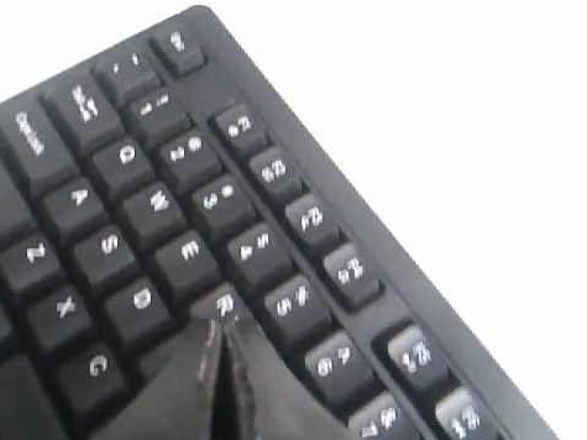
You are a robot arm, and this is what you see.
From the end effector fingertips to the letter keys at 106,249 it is 7.0 cm.
